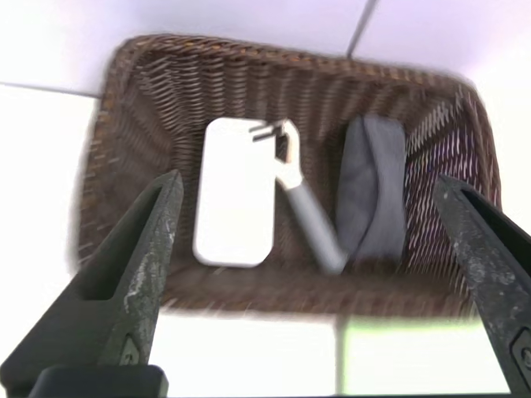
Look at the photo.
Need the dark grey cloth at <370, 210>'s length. approximately 12.3cm
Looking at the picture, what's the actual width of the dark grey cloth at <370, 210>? approximately 5.4cm
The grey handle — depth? approximately 32.6cm
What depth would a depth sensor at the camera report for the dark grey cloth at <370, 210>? approximately 30.5cm
